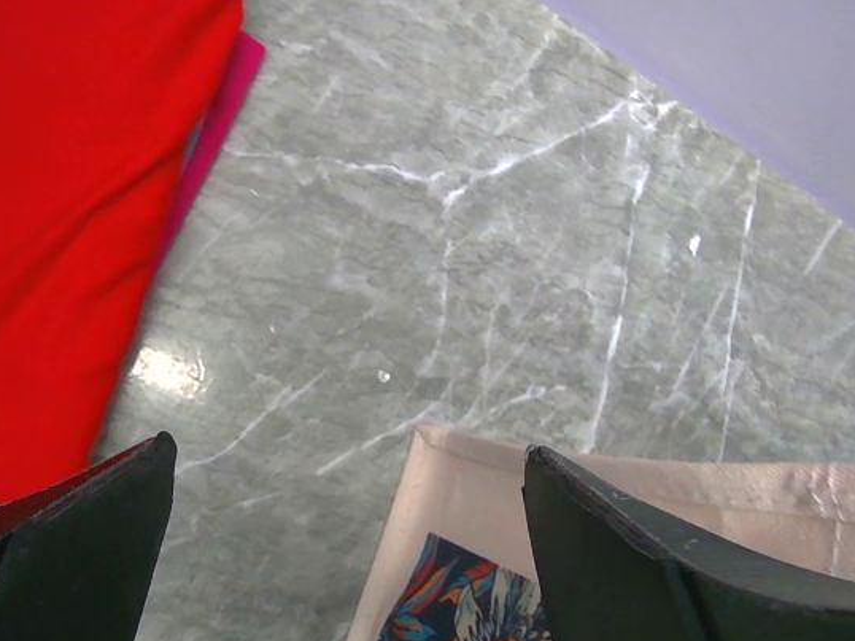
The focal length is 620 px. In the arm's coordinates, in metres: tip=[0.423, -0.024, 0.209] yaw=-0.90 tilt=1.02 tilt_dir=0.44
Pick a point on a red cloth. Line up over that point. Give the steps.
Red cloth: at (29, 123)
Going straight down, the gripper lands at: (234, 449)
Offset right in the picture ≈ -0.098 m
Offset up in the picture ≈ 0.134 m
Picture right, in the arm's axes = (cos(yaw), sin(yaw)) = (cos(-0.90), sin(-0.90)) = (0.622, -0.783)
Picture up, in the arm's axes = (-sin(yaw), cos(yaw)) = (0.783, 0.622)
Move = offset right · picture right + offset up · picture up = -0.098 · (0.622, -0.783) + 0.134 · (0.783, 0.622) = (0.044, 0.160) m
New position = tip + move = (0.423, -0.024) + (0.044, 0.160) = (0.467, 0.136) m
Distance to move = √(0.044² + 0.160²) = 0.166 m
Already lined up (within 0.02 m)? 0.166 ≥ 0.02, so no
